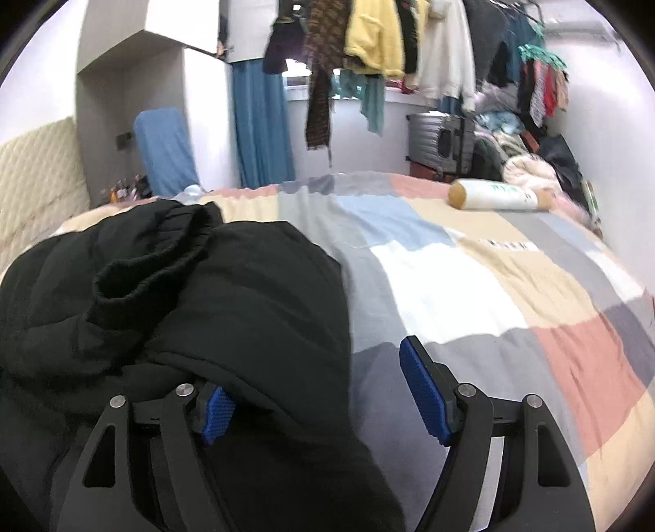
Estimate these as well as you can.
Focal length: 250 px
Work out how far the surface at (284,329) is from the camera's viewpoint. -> 13 centimetres
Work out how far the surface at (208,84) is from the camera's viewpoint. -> 102 centimetres
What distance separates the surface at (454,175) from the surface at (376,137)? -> 72 centimetres
